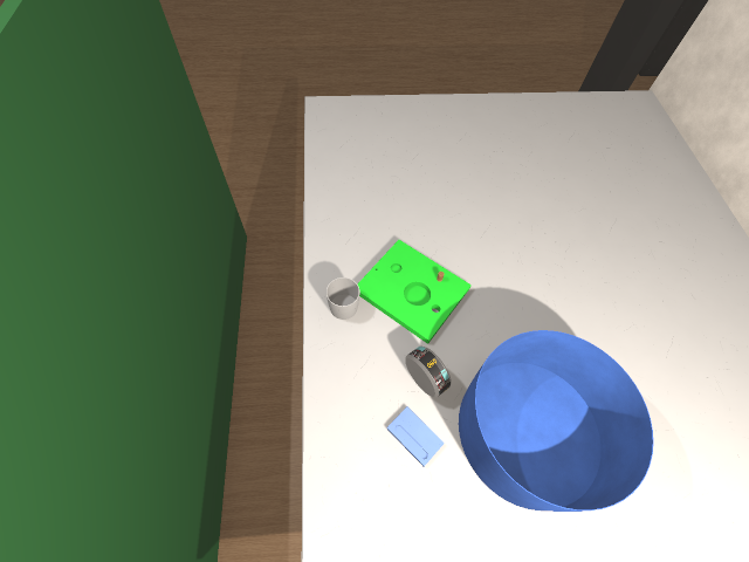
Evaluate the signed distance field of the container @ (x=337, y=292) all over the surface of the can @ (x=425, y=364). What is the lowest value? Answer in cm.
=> approximately 13.2 centimetres
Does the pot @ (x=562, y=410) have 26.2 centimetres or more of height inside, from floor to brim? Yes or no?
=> no
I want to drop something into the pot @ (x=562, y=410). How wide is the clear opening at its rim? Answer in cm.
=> approximately 24.7 centimetres
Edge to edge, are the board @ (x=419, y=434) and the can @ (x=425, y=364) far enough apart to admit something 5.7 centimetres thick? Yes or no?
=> no
